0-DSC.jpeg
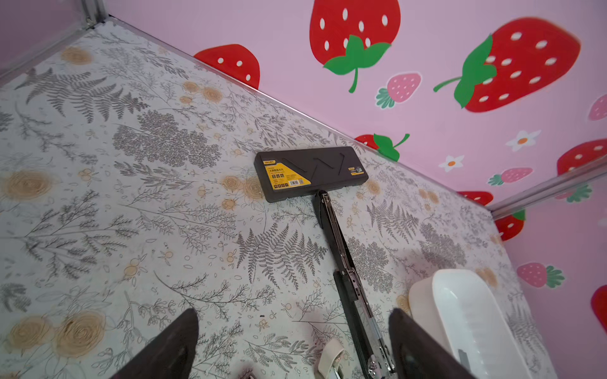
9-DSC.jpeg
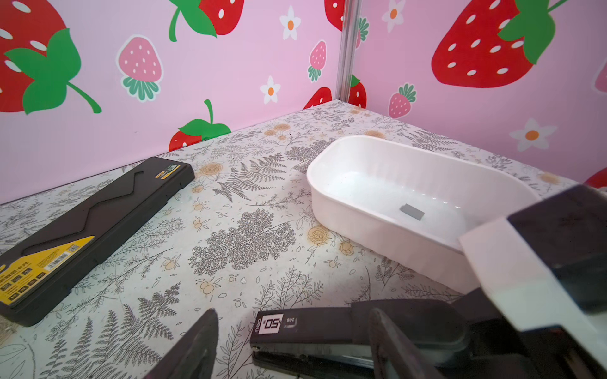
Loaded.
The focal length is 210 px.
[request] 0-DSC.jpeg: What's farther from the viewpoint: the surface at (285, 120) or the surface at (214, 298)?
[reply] surface at (285, 120)
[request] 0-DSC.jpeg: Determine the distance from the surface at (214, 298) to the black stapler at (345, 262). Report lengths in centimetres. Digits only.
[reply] 20.5
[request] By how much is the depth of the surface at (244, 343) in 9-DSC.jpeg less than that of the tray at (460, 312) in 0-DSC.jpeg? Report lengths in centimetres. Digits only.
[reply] 23.3
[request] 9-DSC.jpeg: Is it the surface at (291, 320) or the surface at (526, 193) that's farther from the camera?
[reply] surface at (526, 193)
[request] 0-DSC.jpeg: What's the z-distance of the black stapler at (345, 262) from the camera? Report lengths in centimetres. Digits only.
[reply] 35.6
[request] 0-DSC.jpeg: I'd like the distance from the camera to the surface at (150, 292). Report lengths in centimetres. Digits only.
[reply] 25.7
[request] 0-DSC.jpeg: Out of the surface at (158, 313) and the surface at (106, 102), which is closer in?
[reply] surface at (158, 313)
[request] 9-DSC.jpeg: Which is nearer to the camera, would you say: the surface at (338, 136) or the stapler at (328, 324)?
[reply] stapler at (328, 324)
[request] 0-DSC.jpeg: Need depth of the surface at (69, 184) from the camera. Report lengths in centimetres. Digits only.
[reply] 27.5
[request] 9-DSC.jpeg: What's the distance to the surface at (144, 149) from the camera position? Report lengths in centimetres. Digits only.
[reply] 45.2
